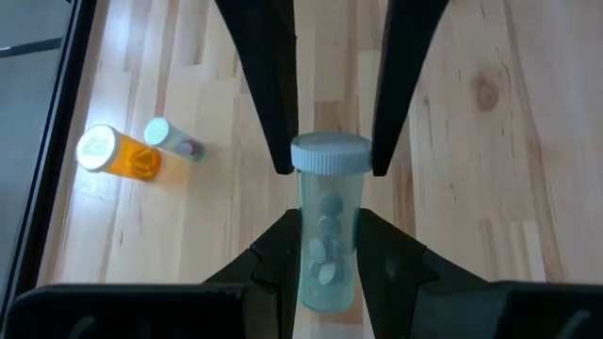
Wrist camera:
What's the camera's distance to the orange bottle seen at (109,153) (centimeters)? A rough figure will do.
I'd estimate 28 cm.

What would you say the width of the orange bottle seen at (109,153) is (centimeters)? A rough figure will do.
Just about 4 cm.

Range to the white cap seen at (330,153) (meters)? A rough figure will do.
Maybe 0.09 m.

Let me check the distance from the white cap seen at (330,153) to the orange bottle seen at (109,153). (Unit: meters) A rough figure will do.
I get 0.27 m.

